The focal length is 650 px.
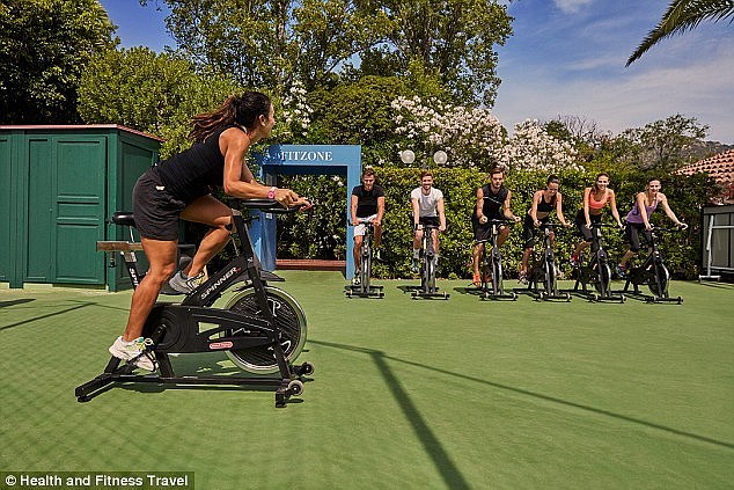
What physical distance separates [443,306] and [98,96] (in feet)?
34.9

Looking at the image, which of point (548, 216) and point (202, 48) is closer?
point (548, 216)

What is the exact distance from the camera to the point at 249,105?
12.5 ft

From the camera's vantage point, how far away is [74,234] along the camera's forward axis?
31.0 ft

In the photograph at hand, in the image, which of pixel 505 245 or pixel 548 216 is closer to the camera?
pixel 548 216

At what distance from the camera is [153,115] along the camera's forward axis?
13703 millimetres

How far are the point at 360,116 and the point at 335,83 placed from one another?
8345 millimetres

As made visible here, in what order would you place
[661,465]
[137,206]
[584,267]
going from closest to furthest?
[661,465] < [137,206] < [584,267]

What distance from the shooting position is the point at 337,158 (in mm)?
12133

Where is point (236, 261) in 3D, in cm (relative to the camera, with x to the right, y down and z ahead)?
(-76, 10, 381)

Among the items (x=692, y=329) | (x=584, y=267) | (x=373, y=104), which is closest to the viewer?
(x=692, y=329)

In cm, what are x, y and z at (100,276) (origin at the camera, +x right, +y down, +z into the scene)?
(-386, 45, 937)

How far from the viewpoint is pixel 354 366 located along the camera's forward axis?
15.0ft

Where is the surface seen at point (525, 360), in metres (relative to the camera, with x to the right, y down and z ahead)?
(1.19, 0.87, 4.87)

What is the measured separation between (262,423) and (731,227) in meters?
11.8

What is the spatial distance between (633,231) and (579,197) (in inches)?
113

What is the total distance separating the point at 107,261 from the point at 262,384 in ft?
21.2

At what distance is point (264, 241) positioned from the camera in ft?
42.0

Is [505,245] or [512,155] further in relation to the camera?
[512,155]

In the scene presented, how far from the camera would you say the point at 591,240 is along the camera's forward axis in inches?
365

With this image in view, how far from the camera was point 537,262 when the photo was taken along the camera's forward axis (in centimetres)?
981

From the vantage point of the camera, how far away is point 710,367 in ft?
15.6

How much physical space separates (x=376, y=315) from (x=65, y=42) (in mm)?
16401
